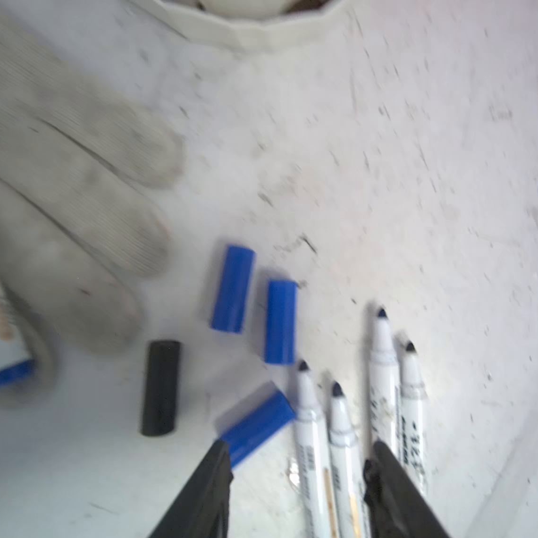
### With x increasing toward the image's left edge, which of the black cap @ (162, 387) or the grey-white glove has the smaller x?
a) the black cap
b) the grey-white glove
a

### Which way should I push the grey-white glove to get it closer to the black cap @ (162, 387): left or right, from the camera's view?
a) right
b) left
a

